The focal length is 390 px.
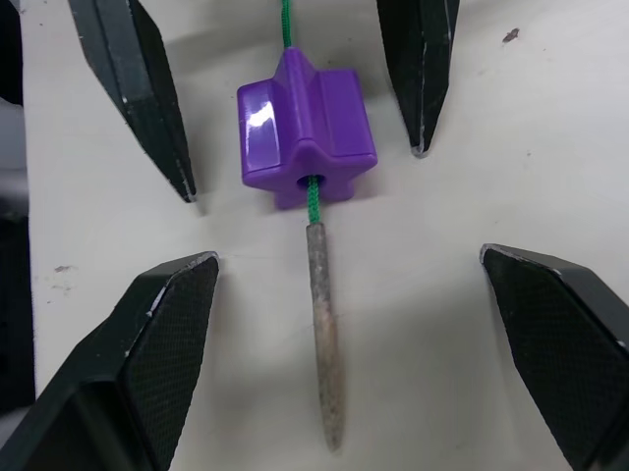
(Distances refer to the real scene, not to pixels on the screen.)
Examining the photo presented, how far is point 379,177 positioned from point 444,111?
1.17 inches

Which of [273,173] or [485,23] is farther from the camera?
[485,23]

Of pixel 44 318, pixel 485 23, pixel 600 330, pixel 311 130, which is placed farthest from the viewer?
pixel 485 23

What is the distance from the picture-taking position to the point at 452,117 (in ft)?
0.377

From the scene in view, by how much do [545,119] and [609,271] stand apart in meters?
0.047

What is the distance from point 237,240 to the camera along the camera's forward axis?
0.107 meters

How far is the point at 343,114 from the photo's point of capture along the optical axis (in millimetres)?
94

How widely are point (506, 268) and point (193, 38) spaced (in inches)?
4.90

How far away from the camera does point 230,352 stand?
0.097 m

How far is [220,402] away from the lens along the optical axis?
3.65 inches

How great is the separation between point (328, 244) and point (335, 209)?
11mm

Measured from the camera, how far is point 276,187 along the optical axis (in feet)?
0.314

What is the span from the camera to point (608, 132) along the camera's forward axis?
0.109 m

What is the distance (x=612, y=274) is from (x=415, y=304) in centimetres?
5.0

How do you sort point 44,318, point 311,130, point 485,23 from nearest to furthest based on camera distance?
point 311,130
point 44,318
point 485,23

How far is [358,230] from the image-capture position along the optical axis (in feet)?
0.345

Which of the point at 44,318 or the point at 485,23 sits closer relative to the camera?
the point at 44,318

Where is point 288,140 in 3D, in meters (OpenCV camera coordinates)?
(-0.006, -0.021, 0.088)

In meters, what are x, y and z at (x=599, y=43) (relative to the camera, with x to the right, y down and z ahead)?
(0.090, -0.060, 0.121)

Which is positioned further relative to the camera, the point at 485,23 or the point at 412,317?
the point at 485,23

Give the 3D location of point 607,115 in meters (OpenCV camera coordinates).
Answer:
(0.086, -0.034, 0.111)

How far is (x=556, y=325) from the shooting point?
7.1 cm

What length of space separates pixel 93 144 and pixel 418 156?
101 millimetres
